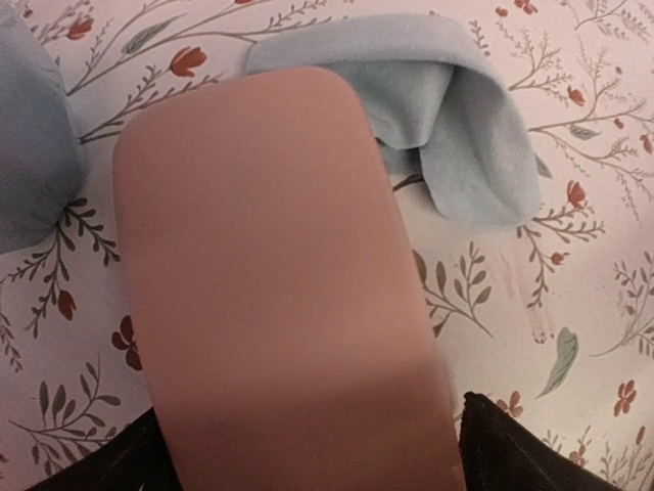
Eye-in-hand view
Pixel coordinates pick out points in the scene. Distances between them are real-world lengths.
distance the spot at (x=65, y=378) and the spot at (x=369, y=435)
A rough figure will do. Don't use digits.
Eleven centimetres.
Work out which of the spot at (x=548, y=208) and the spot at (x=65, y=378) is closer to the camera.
The spot at (x=65, y=378).
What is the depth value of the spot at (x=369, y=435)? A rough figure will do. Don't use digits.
Seven centimetres.
